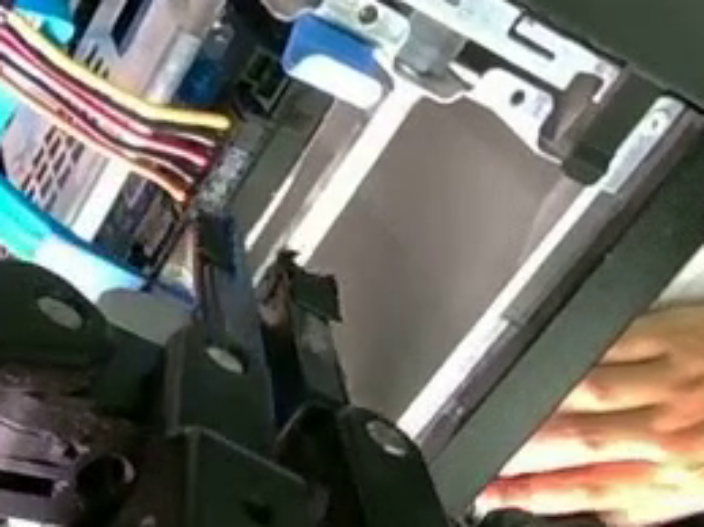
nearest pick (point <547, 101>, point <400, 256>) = point <547, 101>
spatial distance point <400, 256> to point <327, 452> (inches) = 6.5
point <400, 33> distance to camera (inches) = 7.6
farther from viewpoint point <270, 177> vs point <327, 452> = point <270, 177>
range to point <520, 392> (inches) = 9.1
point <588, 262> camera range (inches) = 8.7
